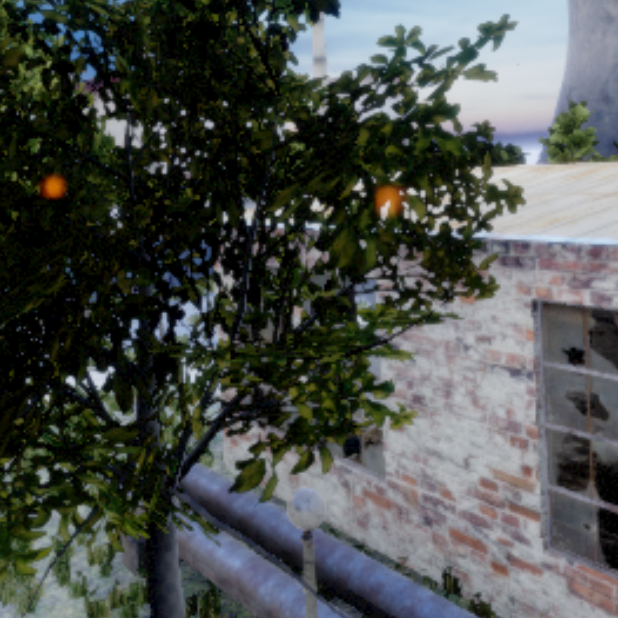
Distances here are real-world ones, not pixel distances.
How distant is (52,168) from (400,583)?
6.90 metres

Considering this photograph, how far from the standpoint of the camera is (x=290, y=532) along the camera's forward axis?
34.7 feet

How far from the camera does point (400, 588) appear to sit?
9252 millimetres

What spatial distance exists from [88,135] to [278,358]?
431cm

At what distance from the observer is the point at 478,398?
10701 mm

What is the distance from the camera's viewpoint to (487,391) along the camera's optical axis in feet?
34.7

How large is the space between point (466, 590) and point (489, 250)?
477 cm

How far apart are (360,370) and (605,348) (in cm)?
789

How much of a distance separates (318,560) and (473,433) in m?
2.66

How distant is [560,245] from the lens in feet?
30.7

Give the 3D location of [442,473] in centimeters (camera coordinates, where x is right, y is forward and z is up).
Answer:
(174, 1142, -216)

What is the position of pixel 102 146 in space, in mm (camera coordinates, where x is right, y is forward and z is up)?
(-3959, 13529, 3120)

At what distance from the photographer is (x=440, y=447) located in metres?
11.4

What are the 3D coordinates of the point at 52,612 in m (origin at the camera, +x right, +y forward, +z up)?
(-3.68, 10.92, -4.15)

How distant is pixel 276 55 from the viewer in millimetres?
6558

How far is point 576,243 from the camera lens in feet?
29.2

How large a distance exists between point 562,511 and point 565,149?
204 ft

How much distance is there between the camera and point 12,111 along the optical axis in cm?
652
